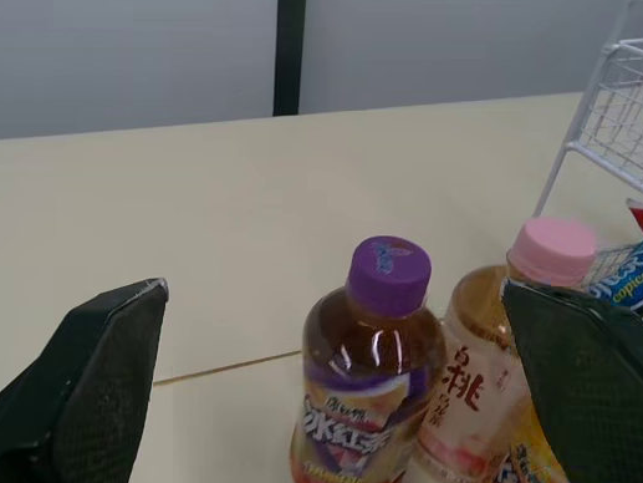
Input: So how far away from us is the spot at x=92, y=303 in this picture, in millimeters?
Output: Maybe 80 mm.
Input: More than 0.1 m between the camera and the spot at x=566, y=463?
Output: Nope
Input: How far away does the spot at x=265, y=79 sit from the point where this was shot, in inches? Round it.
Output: About 29 in.
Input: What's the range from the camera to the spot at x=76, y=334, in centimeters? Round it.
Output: That's 7 cm.
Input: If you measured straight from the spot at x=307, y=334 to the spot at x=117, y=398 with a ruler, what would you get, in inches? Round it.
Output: approx 5 in
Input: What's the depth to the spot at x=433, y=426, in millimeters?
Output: It's roughly 252 mm from the lens.
